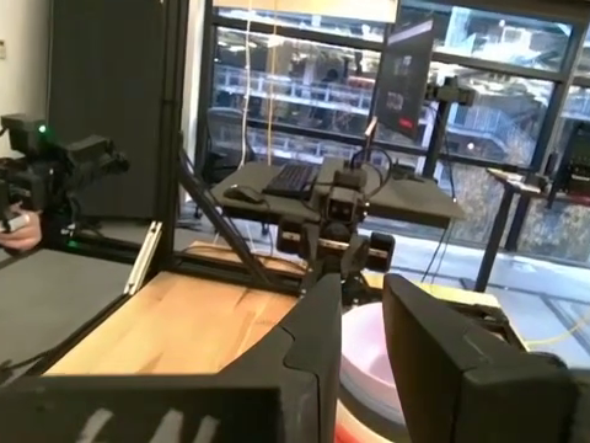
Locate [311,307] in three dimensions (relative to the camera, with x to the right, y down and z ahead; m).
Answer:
(0.004, 0.018, 0.083)

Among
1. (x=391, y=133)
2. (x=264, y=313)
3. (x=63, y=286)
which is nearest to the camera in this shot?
(x=264, y=313)

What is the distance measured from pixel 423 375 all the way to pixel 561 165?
2567 millimetres

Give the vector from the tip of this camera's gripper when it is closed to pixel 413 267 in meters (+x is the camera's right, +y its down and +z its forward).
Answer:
(1.038, 0.390, 3.351)

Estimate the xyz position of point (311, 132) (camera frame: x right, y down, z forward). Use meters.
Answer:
(0.167, -0.850, 3.804)

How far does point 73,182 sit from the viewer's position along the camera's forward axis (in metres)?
0.875

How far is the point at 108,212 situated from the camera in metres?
3.398

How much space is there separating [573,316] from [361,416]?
135.16 inches

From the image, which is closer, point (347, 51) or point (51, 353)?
point (51, 353)

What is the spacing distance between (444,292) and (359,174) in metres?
0.441

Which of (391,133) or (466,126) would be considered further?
(466,126)

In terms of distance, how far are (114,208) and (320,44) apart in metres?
2.272

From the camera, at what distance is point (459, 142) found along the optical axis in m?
3.805

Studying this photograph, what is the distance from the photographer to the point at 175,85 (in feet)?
2.494

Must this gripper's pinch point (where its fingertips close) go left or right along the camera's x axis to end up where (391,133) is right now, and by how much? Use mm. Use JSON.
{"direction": "right", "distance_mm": 309}

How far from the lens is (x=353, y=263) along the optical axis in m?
0.618

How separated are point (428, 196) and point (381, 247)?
779 mm

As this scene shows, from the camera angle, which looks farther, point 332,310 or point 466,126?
point 466,126

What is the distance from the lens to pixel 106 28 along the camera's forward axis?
120.63 inches

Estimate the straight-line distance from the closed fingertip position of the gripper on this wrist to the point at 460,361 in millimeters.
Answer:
49

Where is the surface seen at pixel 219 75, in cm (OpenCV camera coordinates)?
(-69.9, -136.6, 379.9)

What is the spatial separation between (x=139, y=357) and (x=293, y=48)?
3530 mm

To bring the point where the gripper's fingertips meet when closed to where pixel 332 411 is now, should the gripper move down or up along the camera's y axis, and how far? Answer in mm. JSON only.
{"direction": "down", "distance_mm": 21}

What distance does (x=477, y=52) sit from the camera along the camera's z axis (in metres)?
3.540

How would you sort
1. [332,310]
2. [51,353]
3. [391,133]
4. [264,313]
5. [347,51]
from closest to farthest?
[332,310] → [51,353] → [264,313] → [391,133] → [347,51]

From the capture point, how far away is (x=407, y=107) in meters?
1.217

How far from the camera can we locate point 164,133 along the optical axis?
78.7cm
